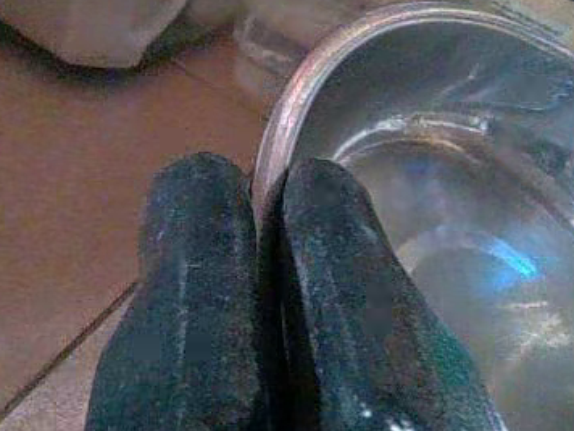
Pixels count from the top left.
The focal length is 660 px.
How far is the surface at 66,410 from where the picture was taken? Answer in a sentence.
From the lens, the surface at 66,410 is about 13.8 cm away.
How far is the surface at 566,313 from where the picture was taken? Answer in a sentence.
From the lens, the surface at 566,313 is about 18.3 cm away.
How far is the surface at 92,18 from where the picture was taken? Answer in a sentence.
From the lens, the surface at 92,18 is about 19.1 cm away.
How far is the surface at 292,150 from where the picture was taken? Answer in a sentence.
From the lens, the surface at 292,150 is about 10.0 cm away.
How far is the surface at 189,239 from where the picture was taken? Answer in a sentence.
From the lens, the surface at 189,239 is about 7.2 cm away.
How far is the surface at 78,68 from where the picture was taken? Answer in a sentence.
From the lens, the surface at 78,68 is about 22.2 cm away.
